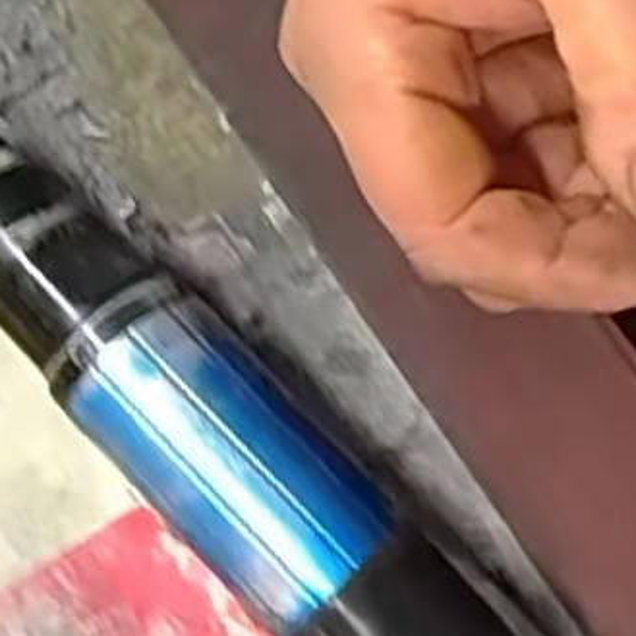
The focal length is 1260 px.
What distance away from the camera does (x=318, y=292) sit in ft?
1.027

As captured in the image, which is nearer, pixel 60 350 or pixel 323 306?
pixel 60 350

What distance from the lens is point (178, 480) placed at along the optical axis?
266 millimetres

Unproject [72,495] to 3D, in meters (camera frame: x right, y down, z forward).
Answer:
(-0.058, 0.042, 0.301)

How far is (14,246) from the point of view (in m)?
0.280

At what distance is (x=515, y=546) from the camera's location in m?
0.293

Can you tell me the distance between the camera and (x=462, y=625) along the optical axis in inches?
10.15

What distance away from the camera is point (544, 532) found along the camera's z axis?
0.295 meters

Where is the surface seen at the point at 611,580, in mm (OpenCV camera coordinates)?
(69, 62, 290)

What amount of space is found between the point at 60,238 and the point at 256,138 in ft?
0.210

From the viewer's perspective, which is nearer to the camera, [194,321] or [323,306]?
[194,321]

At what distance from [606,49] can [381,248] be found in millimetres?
126

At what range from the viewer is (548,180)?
237 mm

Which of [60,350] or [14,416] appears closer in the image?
[60,350]

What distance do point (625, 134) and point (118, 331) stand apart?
122 mm

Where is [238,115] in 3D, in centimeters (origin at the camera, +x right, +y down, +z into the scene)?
(-2.0, -5.1, 32.5)

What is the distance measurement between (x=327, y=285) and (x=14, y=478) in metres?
0.088

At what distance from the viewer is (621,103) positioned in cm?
19.5

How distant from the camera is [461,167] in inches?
8.16
